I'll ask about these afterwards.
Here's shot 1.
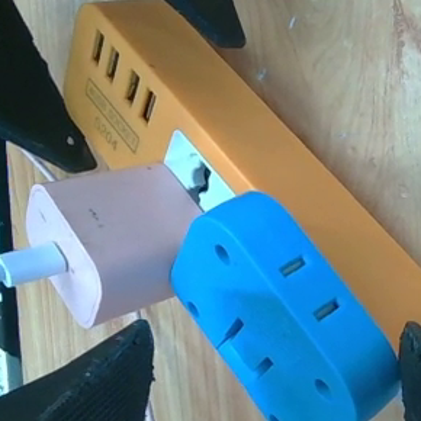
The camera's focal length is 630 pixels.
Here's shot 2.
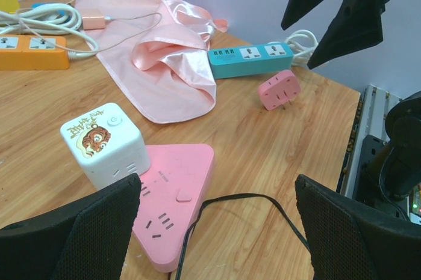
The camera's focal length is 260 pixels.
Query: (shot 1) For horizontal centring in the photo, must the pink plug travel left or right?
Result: right
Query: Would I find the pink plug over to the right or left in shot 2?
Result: right
